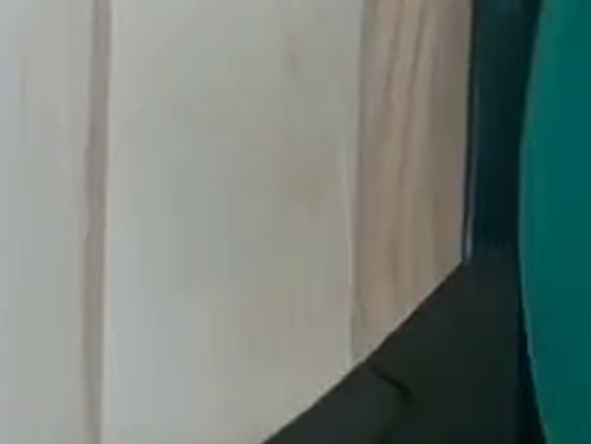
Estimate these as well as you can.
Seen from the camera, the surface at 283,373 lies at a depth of 17 cm.
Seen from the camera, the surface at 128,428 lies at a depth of 17 cm.
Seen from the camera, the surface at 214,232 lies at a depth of 17 cm.
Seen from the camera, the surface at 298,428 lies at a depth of 7 cm.
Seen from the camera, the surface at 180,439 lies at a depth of 17 cm.
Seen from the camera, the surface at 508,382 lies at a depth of 8 cm.
